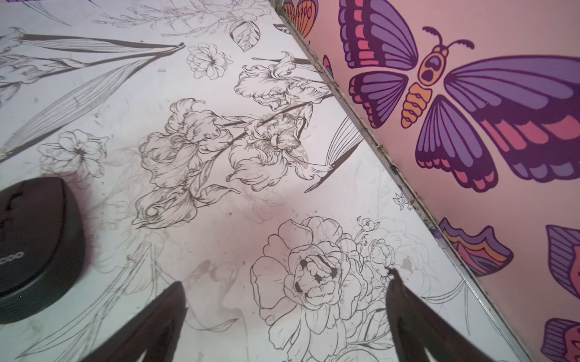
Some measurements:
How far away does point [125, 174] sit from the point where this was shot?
approx. 19.3 cm
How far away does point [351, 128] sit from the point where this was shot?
approx. 26.1 cm
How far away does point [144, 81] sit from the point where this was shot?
approx. 24.1 cm
